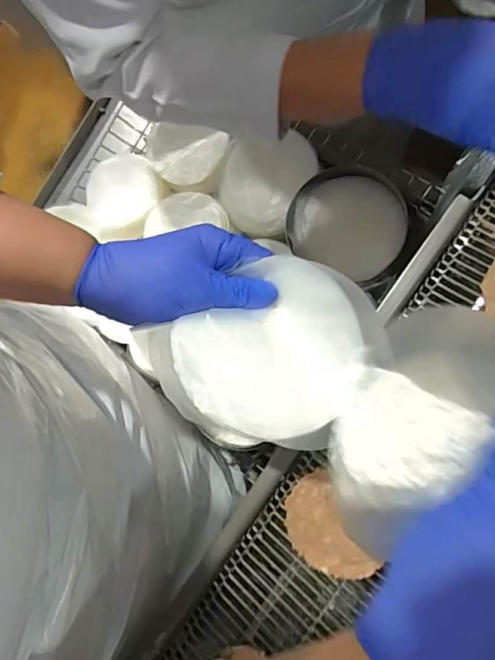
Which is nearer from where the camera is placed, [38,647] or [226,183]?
[38,647]

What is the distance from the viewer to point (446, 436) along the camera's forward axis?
0.854 feet

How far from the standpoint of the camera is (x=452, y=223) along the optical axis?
35.5 cm

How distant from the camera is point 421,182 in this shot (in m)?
0.589

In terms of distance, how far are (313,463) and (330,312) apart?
129 millimetres

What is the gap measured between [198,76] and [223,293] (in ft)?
0.666

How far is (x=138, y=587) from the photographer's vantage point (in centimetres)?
40.3

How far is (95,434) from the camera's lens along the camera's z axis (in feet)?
1.294

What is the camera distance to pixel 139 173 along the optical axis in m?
0.698

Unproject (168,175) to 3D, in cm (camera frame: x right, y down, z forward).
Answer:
(-11.9, -23.3, 68.7)

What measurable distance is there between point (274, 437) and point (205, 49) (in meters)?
0.312

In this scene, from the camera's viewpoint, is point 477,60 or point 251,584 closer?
point 477,60

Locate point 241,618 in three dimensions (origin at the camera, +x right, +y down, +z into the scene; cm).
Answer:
(-0.4, 20.7, 36.8)

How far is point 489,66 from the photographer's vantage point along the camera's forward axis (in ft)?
0.939

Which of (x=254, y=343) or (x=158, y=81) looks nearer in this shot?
(x=254, y=343)

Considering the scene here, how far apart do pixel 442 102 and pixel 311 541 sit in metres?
0.320

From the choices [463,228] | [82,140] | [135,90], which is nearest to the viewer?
[463,228]

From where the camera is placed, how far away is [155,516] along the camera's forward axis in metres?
0.439

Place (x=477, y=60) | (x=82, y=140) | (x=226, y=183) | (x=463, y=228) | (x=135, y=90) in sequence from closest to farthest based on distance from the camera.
(x=477, y=60) → (x=463, y=228) → (x=135, y=90) → (x=226, y=183) → (x=82, y=140)

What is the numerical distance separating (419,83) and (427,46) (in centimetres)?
2.3

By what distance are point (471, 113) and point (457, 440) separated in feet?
0.694

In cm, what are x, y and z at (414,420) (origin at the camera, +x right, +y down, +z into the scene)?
(9.1, 4.9, 26.7)

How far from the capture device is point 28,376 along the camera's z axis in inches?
13.42
